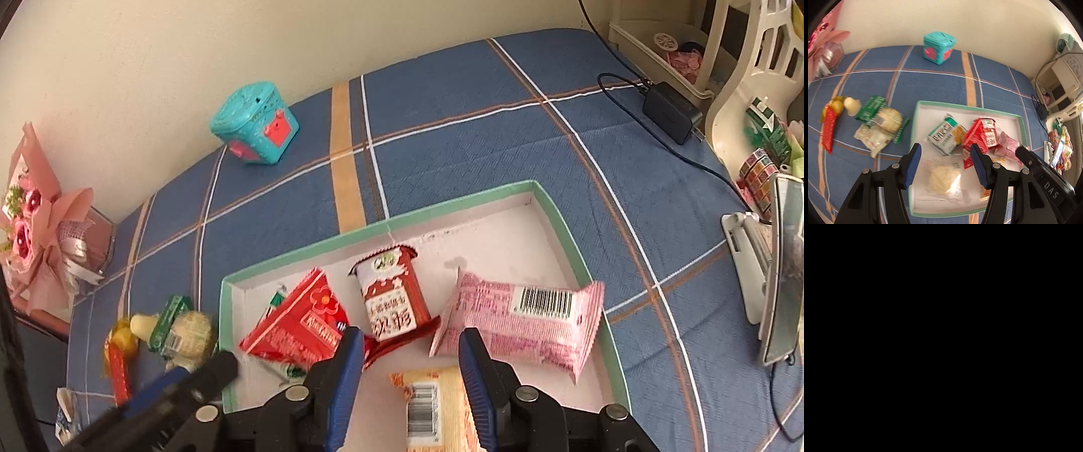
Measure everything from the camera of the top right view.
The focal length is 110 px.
Q1. Which object has the greater depth, pixel (885, 92) or pixel (894, 37)? Use a full sentence.
A1. In this photo, of pixel (885, 92) and pixel (894, 37), the more distant one is pixel (894, 37).

Q2. What's the as-the-crow-flies distance from pixel (913, 55) to pixel (872, 110)? Use a full sentence.
A2. Between pixel (913, 55) and pixel (872, 110), the distance is 23.8 cm.

Q3. What is the depth value of pixel (872, 110)? Use a full sentence.
A3. From where the picture was taken, pixel (872, 110) is about 17.5 cm away.

